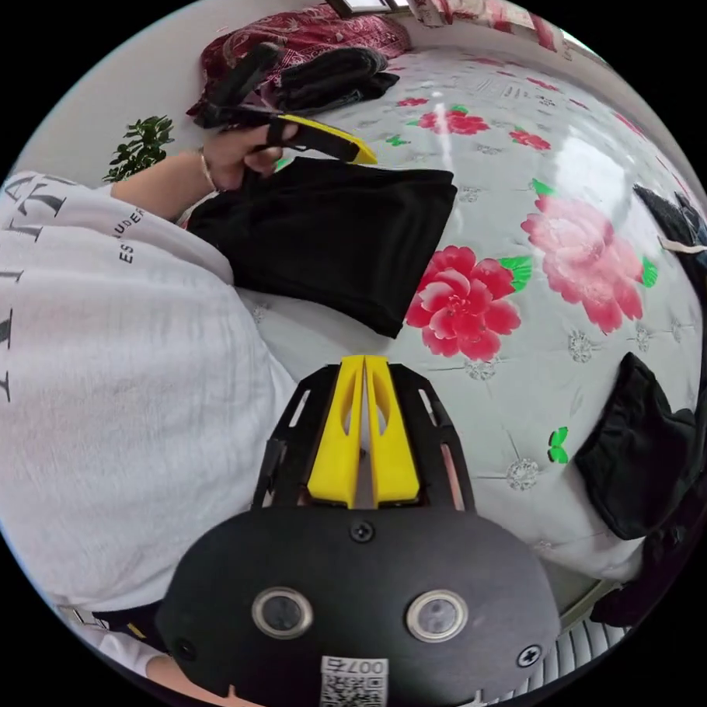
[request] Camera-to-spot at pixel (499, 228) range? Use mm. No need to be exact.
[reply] 224 mm
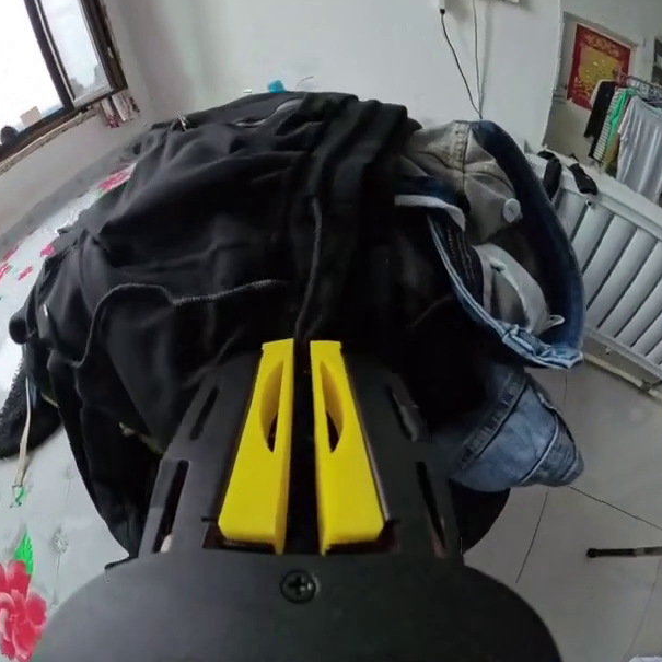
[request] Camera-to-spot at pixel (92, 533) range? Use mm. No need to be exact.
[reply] 320 mm
